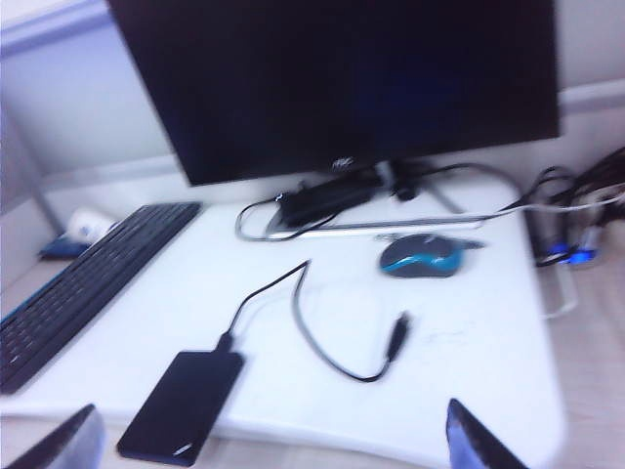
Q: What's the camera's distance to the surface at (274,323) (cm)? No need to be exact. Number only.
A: 50
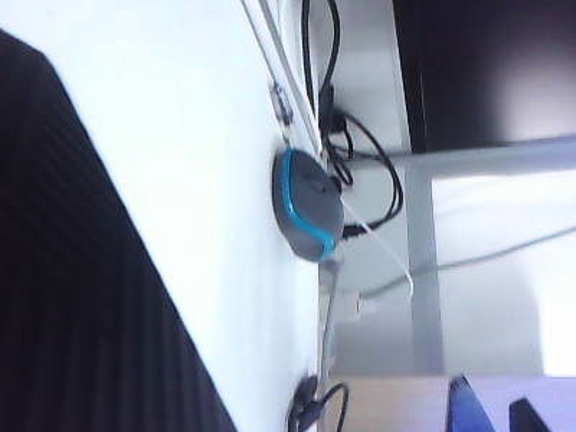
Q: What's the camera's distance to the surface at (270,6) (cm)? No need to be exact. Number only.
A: 45
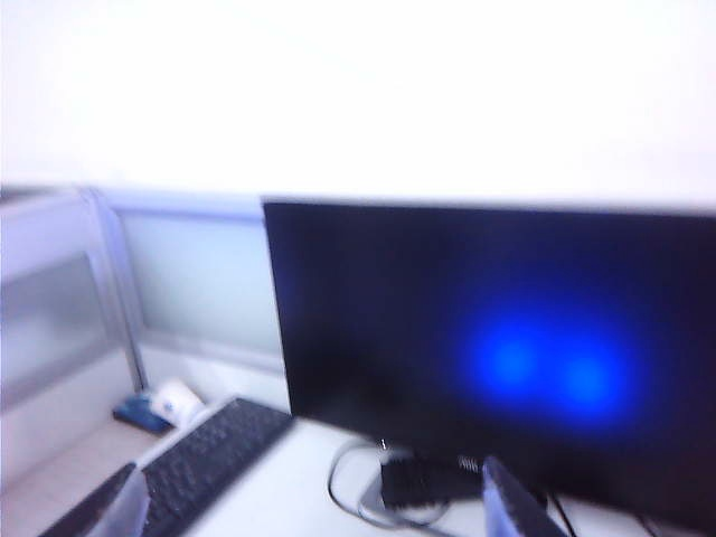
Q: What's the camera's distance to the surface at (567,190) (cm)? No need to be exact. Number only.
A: 61
